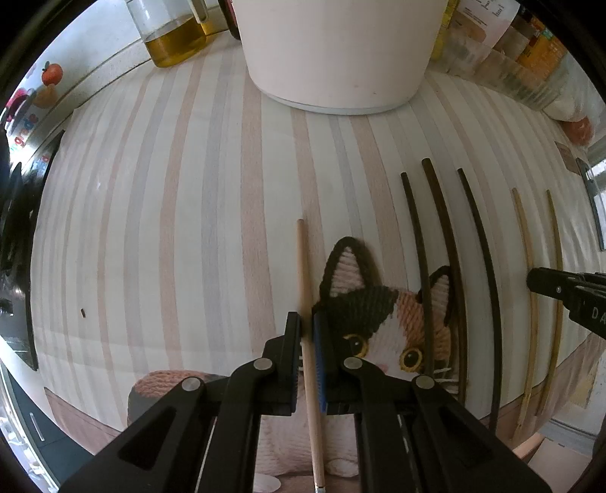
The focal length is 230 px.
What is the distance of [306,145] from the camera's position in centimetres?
15.0

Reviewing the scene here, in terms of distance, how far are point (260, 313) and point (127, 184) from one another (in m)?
0.162

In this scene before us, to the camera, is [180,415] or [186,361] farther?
[186,361]

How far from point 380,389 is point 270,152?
0.500ft

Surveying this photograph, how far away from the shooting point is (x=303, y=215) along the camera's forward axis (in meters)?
0.143

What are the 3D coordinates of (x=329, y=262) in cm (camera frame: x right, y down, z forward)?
(1.4, 0.3, 13.9)

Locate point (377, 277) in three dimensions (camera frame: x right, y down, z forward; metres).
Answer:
(0.043, 0.012, 0.137)

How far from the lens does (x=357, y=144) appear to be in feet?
0.490

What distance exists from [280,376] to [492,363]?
169 mm

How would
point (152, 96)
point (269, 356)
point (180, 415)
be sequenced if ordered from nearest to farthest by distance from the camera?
point (180, 415) → point (269, 356) → point (152, 96)

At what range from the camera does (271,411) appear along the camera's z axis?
6.5 centimetres

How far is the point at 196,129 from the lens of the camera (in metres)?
0.156

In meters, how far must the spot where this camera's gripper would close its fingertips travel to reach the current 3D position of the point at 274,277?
0.031

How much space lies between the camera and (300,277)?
0.135 metres

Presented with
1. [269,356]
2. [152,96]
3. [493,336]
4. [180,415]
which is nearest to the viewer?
[180,415]

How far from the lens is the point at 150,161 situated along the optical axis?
0.154m

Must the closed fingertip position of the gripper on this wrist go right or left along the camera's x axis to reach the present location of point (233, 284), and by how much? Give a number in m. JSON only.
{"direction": "left", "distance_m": 0.044}

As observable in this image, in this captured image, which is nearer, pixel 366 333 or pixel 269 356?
pixel 269 356

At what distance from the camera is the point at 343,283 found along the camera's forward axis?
0.449 ft

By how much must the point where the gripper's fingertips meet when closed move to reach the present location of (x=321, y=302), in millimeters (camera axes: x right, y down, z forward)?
(9, -9, 4)

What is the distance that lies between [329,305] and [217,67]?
9.84 inches

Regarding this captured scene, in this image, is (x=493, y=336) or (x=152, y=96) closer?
(x=493, y=336)

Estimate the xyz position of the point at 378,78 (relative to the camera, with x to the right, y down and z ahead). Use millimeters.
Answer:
(52, -128, 123)

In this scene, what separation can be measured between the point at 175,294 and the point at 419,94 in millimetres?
261

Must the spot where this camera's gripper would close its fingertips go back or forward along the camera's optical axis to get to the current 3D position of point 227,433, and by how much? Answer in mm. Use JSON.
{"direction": "back", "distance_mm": 85}

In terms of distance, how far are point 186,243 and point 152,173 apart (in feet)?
0.248

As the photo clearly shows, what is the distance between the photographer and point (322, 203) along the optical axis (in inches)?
5.67
